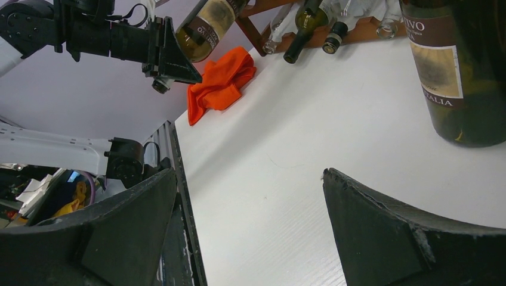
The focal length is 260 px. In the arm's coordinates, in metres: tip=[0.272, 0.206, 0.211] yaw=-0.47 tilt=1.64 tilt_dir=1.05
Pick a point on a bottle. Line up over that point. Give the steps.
Bottle: at (456, 28)
Going straight down, the gripper lands at: (358, 271)
Gap right in the image: about 0.149 m
Gap up in the image: about 0.094 m
Image right, in the arm's axes = (cos(yaw), sin(yaw)) = (cos(-0.47), sin(-0.47)) = (0.892, -0.453)
Image up, in the arm's axes = (-sin(yaw), cos(yaw)) = (0.453, 0.892)
Move = gap right * image right + gap up * image up = 0.149 * (0.892, -0.453) + 0.094 * (0.453, 0.892) = (0.175, 0.016) m
Target = tip + move = (0.272, 0.206) + (0.175, 0.016) = (0.447, 0.222) m
Distance to move = sqrt(0.175^2 + 0.016^2) = 0.176 m
Lined up before the move (within 0.02 m)? 0.176 >= 0.02, so no
